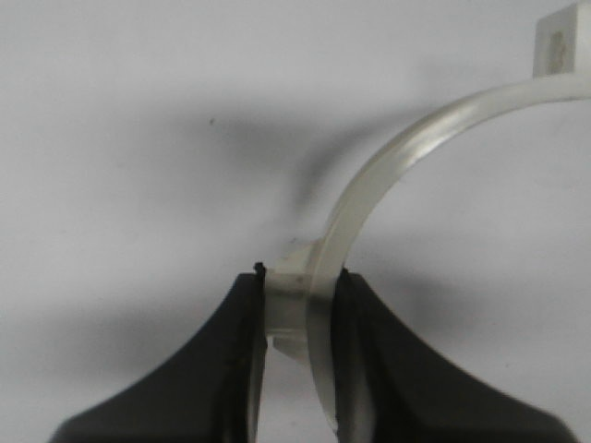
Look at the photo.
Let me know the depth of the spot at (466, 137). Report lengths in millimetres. about 175 millimetres
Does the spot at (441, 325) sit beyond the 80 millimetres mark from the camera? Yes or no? yes
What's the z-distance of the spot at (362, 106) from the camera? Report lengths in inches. about 6.5 inches
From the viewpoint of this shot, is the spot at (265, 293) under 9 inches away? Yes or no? yes
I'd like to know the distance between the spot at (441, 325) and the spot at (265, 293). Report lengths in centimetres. about 9.1 centimetres
